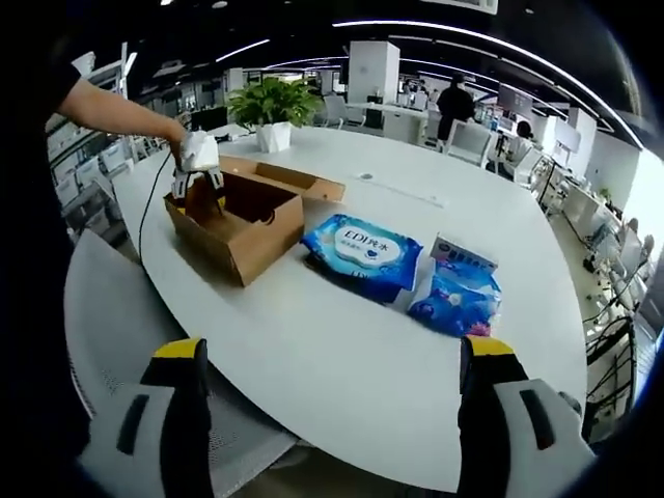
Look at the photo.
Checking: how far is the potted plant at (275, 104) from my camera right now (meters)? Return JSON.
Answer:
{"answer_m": 0.681}
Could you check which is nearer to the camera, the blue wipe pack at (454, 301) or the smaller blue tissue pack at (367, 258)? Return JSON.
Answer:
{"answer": "blue wipe pack"}
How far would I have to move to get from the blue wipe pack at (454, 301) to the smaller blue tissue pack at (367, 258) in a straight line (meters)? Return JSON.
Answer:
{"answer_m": 0.141}
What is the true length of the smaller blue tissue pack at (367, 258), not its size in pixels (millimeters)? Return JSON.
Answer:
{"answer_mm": 181}
